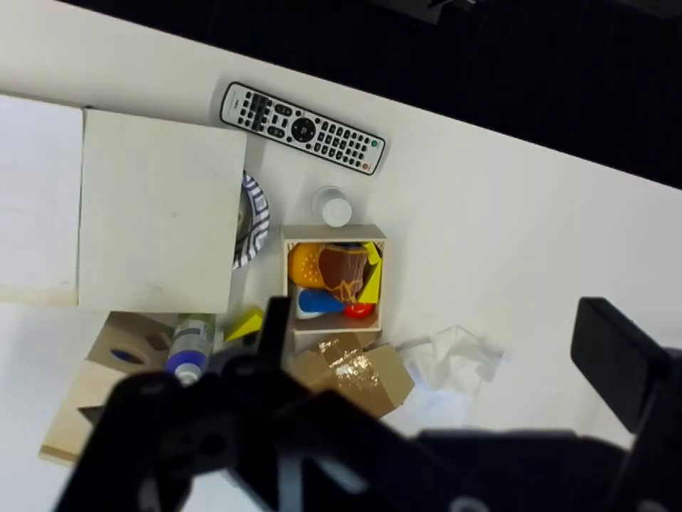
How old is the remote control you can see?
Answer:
I can't tell how old the remote control is from this photo.
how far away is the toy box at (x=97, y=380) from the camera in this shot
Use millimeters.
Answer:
That's 573 millimetres.
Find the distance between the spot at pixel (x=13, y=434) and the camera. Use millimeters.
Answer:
The depth is 717 millimetres.
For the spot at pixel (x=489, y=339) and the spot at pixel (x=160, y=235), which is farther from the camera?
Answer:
Looks like the spot at pixel (x=489, y=339).
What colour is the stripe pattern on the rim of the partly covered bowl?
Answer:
The stripes on the bowl's rim are blue and white.
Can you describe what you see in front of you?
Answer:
I see a white surface with a remote control, a small white cylindrical item and an open box holding colourful objects. Large pale panels on the left partly cover a patterned bowl, and there is a bottle, some brown cardboard and a crumpled white sheet nearby. Dark parts, probably of my gripper, block some of the lower view.
